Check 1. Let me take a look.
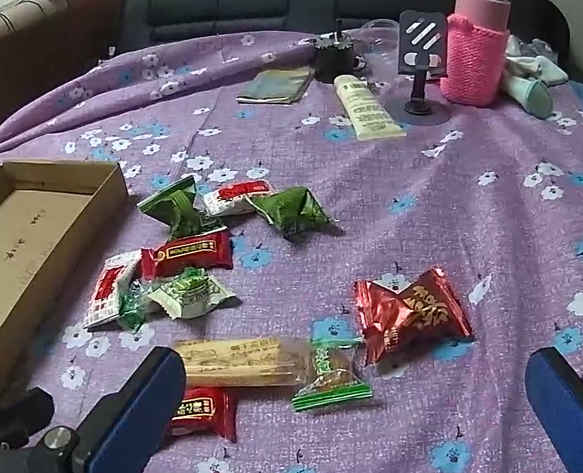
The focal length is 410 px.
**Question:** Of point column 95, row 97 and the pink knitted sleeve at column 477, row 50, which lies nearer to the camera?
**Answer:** The pink knitted sleeve at column 477, row 50

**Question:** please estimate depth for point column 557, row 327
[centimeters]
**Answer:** 21.2 centimeters

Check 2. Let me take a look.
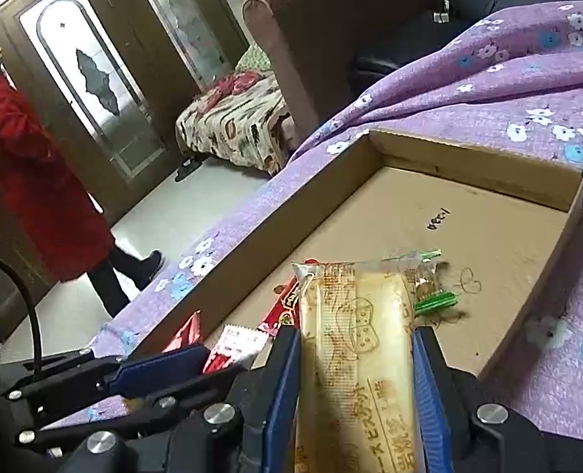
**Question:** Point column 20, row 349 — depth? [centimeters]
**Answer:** 231.8 centimeters

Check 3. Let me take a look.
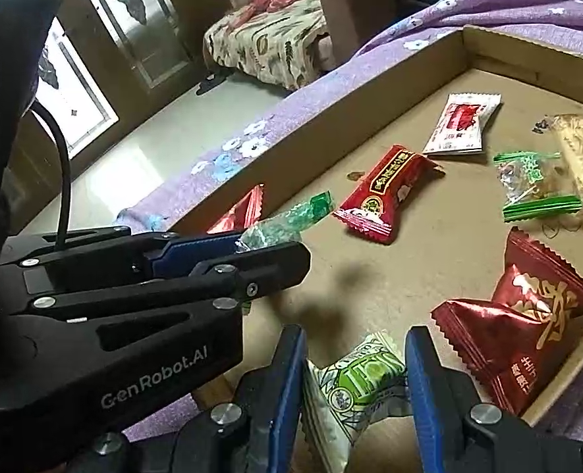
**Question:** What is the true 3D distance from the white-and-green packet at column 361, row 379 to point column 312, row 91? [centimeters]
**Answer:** 29.1 centimeters

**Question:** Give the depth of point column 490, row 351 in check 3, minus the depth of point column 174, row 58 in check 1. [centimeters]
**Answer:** -49.7 centimeters

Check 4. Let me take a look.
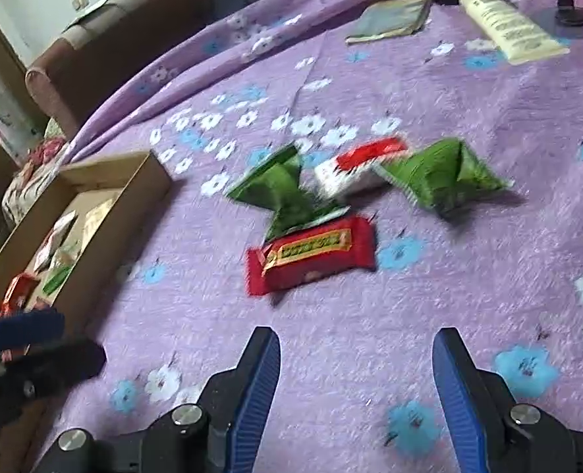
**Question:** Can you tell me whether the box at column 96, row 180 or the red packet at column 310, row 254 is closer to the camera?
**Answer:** The red packet

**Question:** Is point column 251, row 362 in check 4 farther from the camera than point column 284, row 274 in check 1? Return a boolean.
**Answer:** False

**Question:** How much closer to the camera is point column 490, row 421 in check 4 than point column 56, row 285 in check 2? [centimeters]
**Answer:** 264.1 centimeters

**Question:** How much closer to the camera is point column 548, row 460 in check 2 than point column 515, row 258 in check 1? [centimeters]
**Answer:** 20.0 centimeters

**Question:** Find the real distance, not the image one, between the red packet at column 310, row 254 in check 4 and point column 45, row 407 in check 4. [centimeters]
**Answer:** 22.4 centimeters

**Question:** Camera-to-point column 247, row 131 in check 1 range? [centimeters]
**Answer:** 44.0 centimeters

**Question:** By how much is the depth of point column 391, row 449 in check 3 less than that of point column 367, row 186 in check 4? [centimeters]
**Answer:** 8.4 centimeters

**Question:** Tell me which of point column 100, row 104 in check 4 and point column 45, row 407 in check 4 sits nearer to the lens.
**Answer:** Point column 45, row 407 in check 4

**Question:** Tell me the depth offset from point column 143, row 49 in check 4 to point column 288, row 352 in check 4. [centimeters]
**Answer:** -125.4 centimeters

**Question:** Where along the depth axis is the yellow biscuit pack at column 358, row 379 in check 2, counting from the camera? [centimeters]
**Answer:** 11.1 centimeters

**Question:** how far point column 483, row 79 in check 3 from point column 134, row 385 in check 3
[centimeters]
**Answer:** 30.8 centimeters

